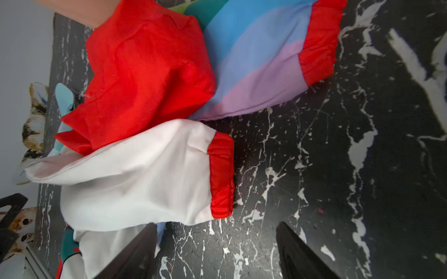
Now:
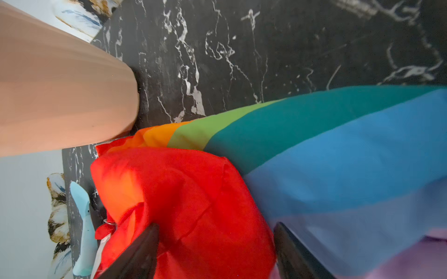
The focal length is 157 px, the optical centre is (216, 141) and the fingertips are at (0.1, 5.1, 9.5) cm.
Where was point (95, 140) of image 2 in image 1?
[93, 23]
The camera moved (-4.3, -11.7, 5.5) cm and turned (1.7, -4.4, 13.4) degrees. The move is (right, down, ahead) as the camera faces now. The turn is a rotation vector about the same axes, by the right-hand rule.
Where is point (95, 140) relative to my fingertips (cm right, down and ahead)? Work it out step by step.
In image 1: (93, 23)
Lens distortion: small, but non-square pixels can throw off triangulation
Depth ≈ 20.2 cm
Right of the camera = (x − centre x) × depth ÷ focal length = (95 − 216) × 20.2 ÷ 157 = -15.6 cm
Down from the camera = (y − centre y) × depth ÷ focal length = (140 − 141) × 20.2 ÷ 157 = -0.1 cm
Offset = (right, down, depth) − fingertips = (-15.6, -0.1, 20.2) − (0.1, 5.1, 9.5) = (-15.7, -5.2, 10.7) cm
Is that point where the fingertips would close? no
